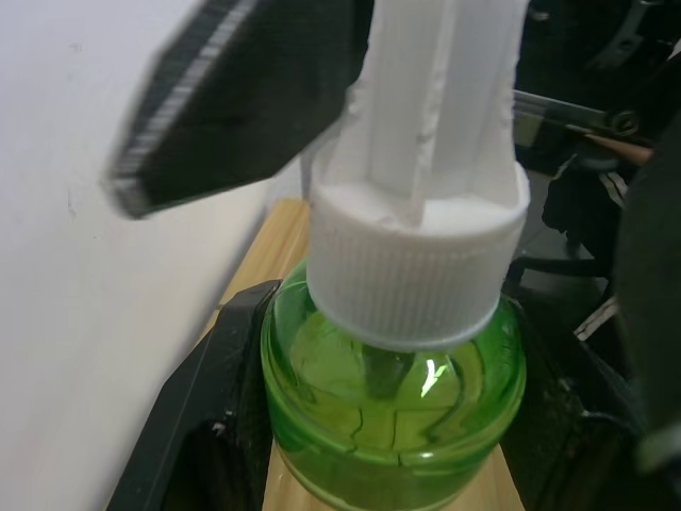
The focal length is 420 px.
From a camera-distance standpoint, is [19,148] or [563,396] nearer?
[563,396]

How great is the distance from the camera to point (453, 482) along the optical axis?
0.065 meters

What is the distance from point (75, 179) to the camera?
27.3cm

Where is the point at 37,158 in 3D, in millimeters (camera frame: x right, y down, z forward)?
(-180, -58, 246)

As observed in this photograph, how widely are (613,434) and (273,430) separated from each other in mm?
51

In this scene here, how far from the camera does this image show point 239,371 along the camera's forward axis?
6.1 centimetres

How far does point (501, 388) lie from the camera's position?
6.4 cm

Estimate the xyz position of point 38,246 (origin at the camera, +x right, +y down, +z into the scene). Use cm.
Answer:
(-18.3, -0.6, 25.1)

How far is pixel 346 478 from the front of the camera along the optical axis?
6.3cm

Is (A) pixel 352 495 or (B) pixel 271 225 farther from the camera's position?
(B) pixel 271 225

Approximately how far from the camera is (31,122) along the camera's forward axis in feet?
0.787

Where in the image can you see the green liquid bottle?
[394,394]

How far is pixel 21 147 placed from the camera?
0.236 m

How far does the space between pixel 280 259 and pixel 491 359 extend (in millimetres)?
417

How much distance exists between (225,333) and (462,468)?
0.043 meters

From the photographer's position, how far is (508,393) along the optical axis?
64 millimetres

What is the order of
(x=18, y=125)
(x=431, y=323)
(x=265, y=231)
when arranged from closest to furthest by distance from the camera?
(x=431, y=323)
(x=18, y=125)
(x=265, y=231)
